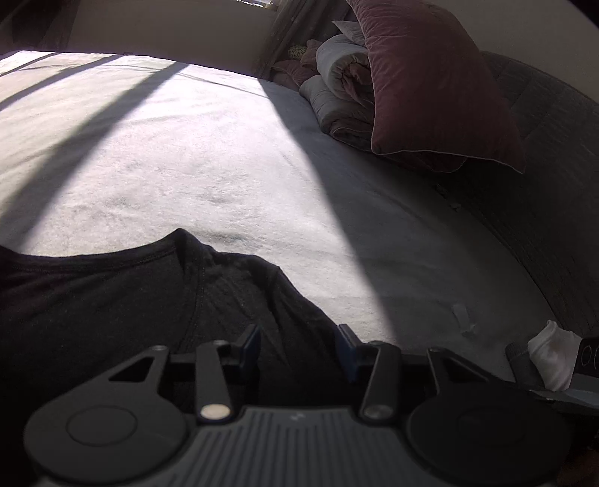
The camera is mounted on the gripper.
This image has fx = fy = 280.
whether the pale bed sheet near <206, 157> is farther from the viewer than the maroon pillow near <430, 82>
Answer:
No.
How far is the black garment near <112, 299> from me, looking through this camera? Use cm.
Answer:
Approx. 14.8 cm.
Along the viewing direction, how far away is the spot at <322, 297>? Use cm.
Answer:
Approx. 23.7 cm.
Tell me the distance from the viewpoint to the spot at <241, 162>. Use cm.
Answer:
Approx. 35.2 cm.
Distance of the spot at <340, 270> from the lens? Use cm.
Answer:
Approx. 27.2 cm.
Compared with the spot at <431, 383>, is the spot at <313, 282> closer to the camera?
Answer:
No.
